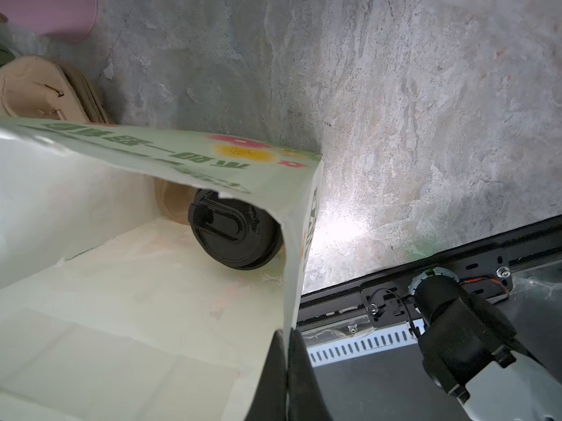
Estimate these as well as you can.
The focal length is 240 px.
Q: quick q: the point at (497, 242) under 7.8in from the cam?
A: No.
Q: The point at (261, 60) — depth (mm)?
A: 301
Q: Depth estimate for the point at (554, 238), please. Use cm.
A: 30.7
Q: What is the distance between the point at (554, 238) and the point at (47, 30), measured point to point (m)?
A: 0.691
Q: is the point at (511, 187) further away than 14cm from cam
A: Yes.
